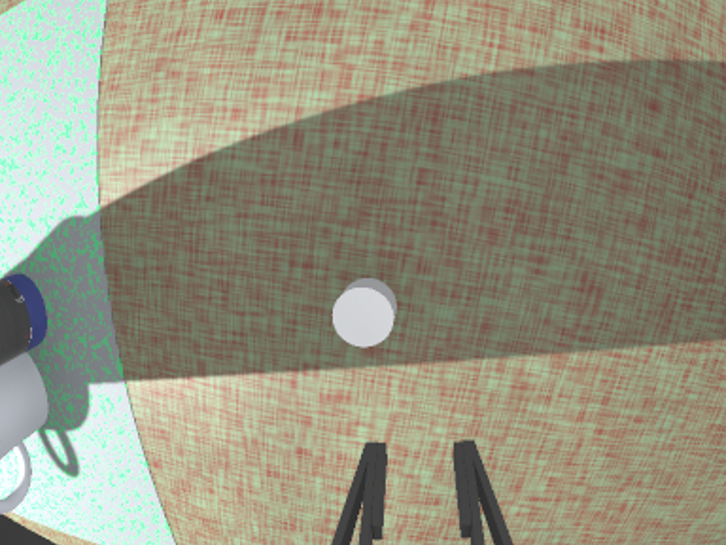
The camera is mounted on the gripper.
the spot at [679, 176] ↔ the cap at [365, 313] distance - 160 mm
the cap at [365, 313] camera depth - 182 mm
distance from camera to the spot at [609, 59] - 164 mm
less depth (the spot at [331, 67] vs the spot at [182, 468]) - the spot at [331, 67]
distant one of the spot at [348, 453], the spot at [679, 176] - the spot at [348, 453]
